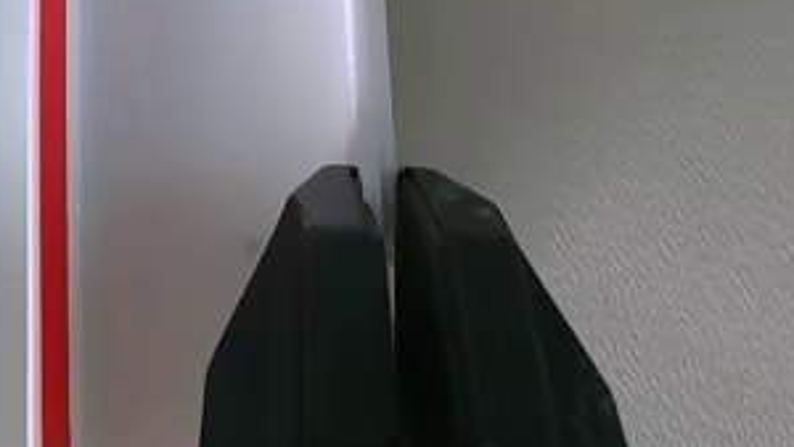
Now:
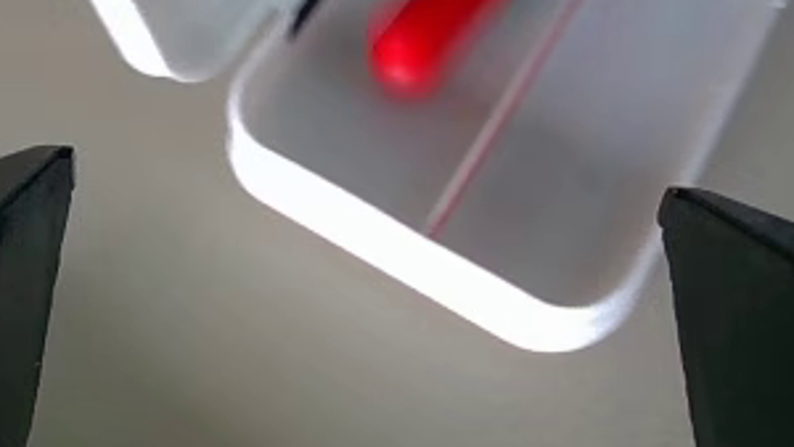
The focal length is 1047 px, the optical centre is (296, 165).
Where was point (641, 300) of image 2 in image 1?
out of view
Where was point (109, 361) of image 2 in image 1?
out of view
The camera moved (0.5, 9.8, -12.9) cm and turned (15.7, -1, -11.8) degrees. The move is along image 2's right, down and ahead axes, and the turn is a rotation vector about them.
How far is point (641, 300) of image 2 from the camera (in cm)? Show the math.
Same point in image 1: out of view, so can't triangulate
Estimated depth ≈ 19.5 cm
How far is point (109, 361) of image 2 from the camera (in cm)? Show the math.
Same point in image 1: out of view, so can't triangulate
Estimated depth ≈ 19.2 cm
